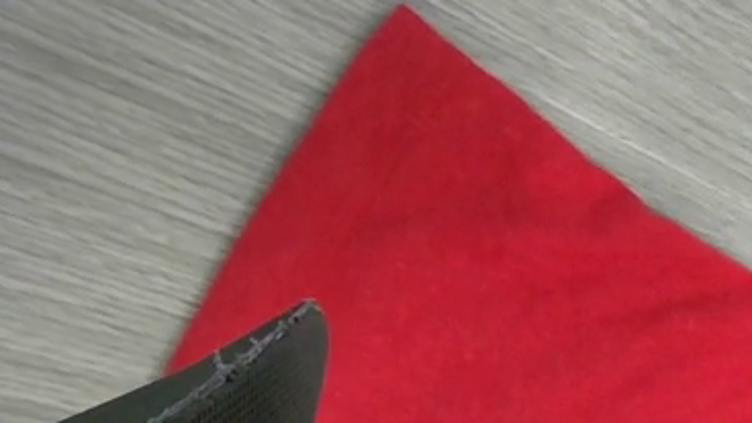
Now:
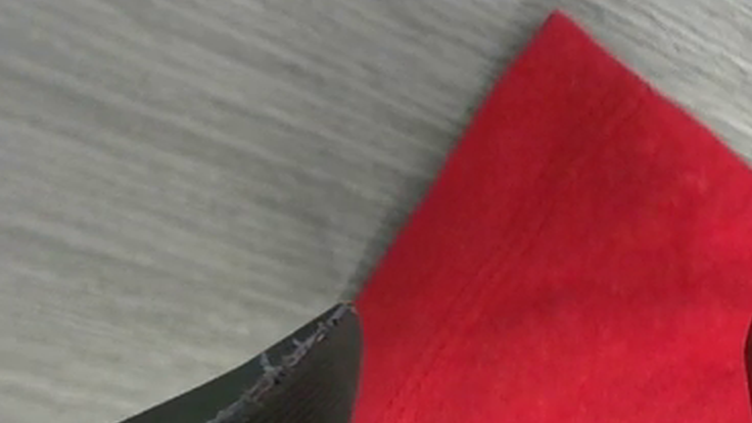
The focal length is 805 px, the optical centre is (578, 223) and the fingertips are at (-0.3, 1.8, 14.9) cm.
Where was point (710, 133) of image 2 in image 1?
[522, 101]
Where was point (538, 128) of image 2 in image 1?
[389, 89]
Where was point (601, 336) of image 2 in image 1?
[445, 253]
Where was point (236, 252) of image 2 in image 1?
[158, 175]
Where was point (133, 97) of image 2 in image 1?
[84, 52]
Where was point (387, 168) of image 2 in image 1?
[275, 115]
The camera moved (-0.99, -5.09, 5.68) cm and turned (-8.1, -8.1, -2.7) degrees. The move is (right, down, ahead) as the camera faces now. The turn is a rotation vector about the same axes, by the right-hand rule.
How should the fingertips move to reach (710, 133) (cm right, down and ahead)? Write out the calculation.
In image 1: (522, 101)
Lens distortion: small
Corrected for the turn = (522, 101) rotated by (8.1, 8.1, 2.7) degrees = (645, -19)
Shift in y = -19 - 133 = -152 px
Pixels from centre = -19 - 223 = -242 px
Depth = (focal length * move down - pixels from centre * move ahead) / shift = (805 * (-5.09) - (-242) * 5.68) / (-152) = (-4097.45 - (-1374.56)) / (-152) = -2722.89 / (-152) = 17.9 cm
Right of the camera = (x - centre x) * depth / focal length = (710 - 578) * 17.9 / 805 = 2.9 cm
Down from the camera = (y - centre y) * depth / focal length = (133 - 223) * 17.9 / 805 = -2.0 cm
From the fingertips = (right, down, depth) - fingertips = (2.9, -2.0, 17.9) - (-0.3, 1.8, 14.9) = (3.2, -3.8, 3.0) cm
Between the fingers? no
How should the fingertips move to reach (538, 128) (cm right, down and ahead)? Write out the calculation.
In image 1: (389, 89)
Lens distortion: small
Corrected for the turn = (389, 89) rotated by (8.1, 8.1, 2.7) degrees = (511, -34)
Shift in y = -34 - 128 = -162 px
Pixels from centre = -34 - 223 = -257 px
Depth = (focal length * move down - pixels from centre * move ahead) / shift = (805 * (-5.09) - (-257) * 5.68) / (-162) = (-4097.45 - (-1459.76)) / (-162) = -2637.69 / (-162) = 16.3 cm
Right of the camera = (x - centre x) * depth / focal length = (538 - 578) * 16.3 / 805 = -0.8 cm
Down from the camera = (y - centre y) * depth / focal length = (128 - 223) * 16.3 / 805 = -1.9 cm
From the fingertips = (right, down, depth) - fingertips = (-0.8, -1.9, 16.3) - (-0.3, 1.8, 14.9) = (-0.5, -3.7, 1.4) cm
Between the fingers? no
